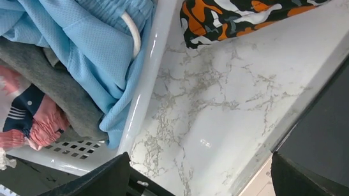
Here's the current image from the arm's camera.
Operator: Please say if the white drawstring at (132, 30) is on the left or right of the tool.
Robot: left
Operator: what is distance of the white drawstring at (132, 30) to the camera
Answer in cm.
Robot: 21.1 centimeters
